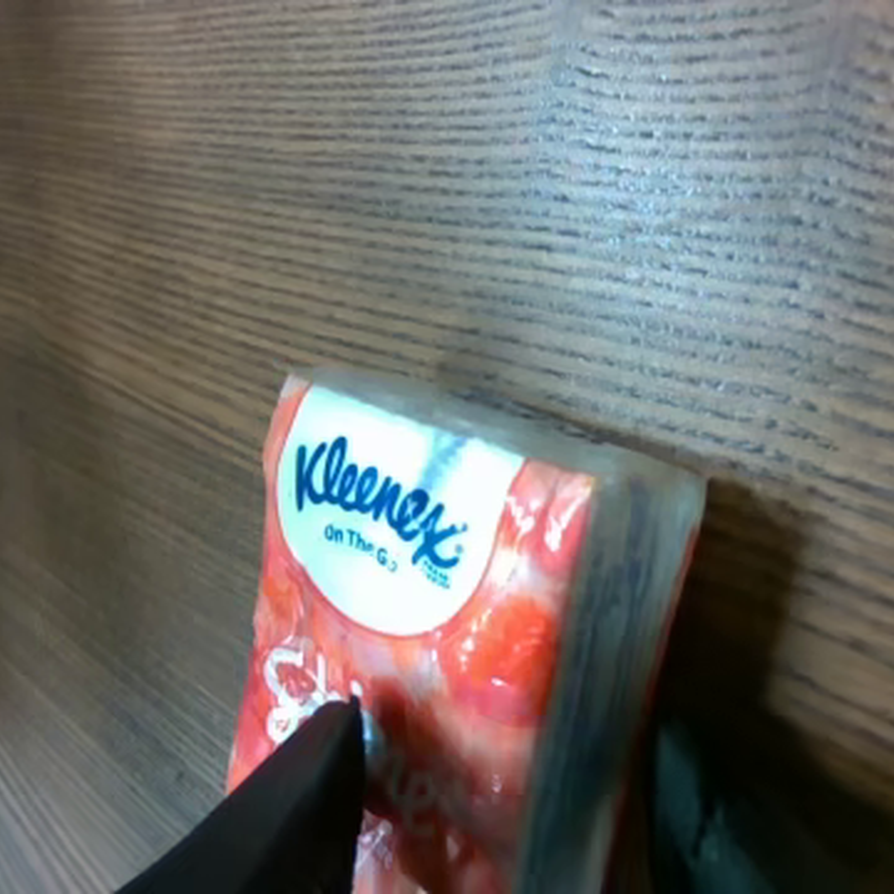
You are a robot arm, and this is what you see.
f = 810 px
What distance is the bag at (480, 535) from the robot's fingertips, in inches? The distance separating the bag at (480, 535) from the fingertips is 1.1 in.
